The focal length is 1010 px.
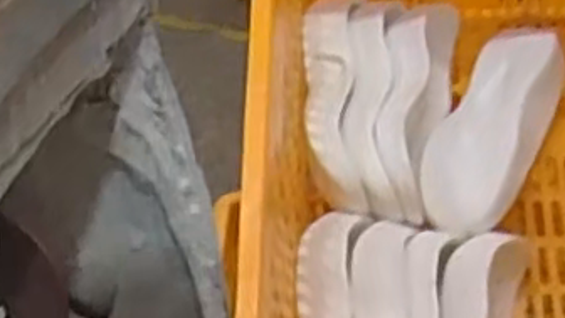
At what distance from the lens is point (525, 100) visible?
1166 millimetres

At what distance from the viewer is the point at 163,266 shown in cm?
55.1

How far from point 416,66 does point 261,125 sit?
45.2 centimetres

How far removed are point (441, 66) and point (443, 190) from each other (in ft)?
0.65

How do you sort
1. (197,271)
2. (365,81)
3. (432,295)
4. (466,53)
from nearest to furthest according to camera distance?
(197,271) < (432,295) < (365,81) < (466,53)

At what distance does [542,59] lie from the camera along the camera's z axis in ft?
3.92

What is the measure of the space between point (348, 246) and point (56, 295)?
68.1 cm

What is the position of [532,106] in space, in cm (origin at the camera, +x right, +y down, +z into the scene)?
(28.6, -6.0, 116.5)

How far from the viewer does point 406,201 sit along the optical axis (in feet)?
3.60

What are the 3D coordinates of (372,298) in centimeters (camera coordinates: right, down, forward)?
(9.1, 14.1, 102.3)

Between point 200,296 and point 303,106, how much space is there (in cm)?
60.6

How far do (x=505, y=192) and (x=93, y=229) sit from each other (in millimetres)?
659

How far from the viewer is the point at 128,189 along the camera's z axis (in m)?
0.54

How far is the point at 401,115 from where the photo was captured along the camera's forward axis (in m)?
1.15

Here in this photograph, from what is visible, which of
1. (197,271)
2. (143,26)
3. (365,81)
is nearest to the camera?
(143,26)

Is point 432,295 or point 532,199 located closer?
point 432,295

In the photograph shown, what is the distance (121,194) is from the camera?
0.54 meters

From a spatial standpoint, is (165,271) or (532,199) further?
(532,199)

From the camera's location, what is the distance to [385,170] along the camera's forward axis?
1.11 metres

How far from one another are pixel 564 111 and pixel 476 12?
16.5 centimetres

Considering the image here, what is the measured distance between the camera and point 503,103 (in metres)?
1.17

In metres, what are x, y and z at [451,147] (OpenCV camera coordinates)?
(0.189, -0.013, 1.136)
